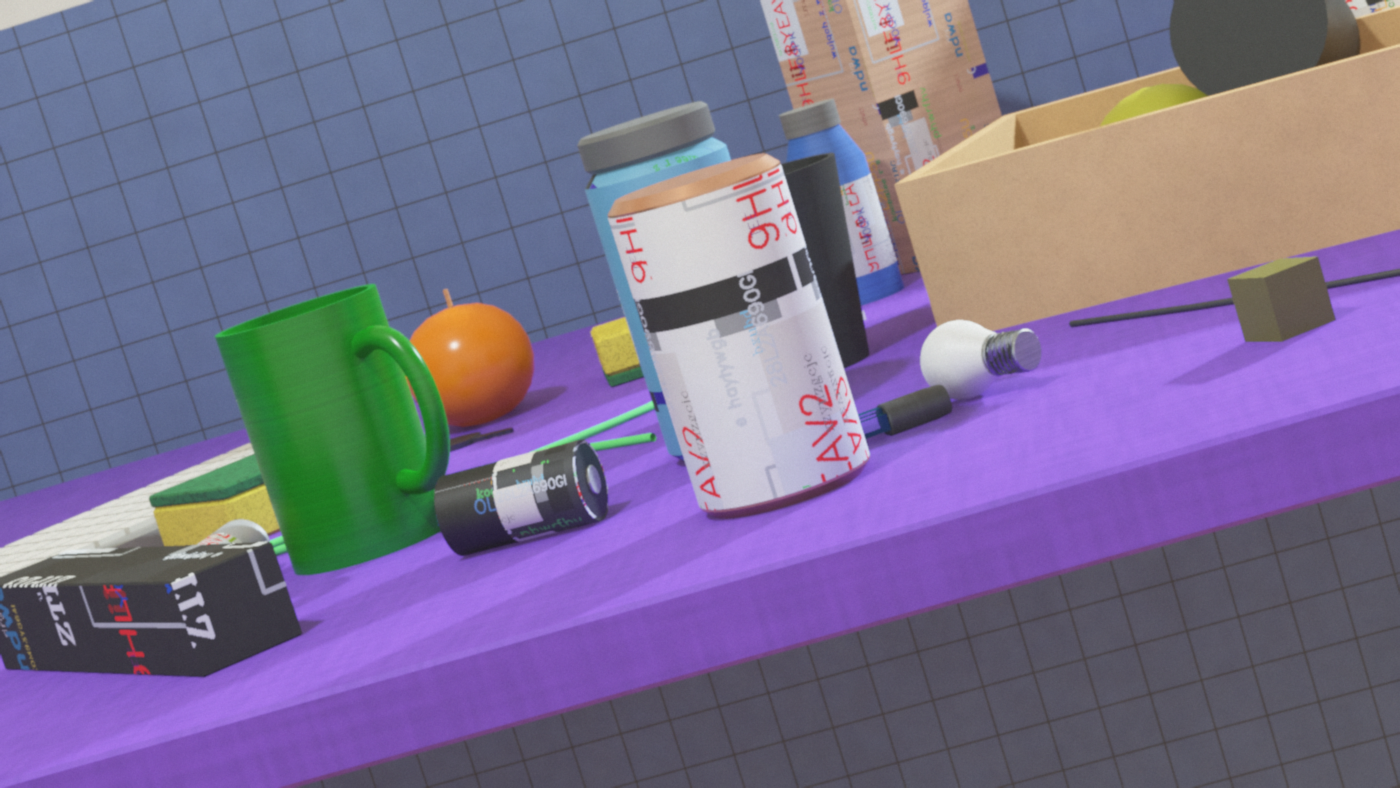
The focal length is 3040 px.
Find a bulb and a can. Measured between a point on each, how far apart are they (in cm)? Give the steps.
Bulb: pixel (976, 357), depth ≈ 118.5 cm
Can: pixel (739, 337), depth ≈ 108.6 cm
Difference in the image plane ≈ 9.4 cm
Depth difference = 118.5 − 108.6 = 9.9 cm
Total distance = √(difference in the image plane² + depth difference²) = √(9.4² + 9.9²) = 13.7 cm
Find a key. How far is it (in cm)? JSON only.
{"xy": [475, 438], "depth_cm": 152.3}
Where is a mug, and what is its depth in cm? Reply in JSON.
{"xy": [339, 428], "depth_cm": 126.1}
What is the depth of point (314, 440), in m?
1.261
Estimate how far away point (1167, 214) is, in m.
1.321
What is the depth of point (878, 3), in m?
1.637
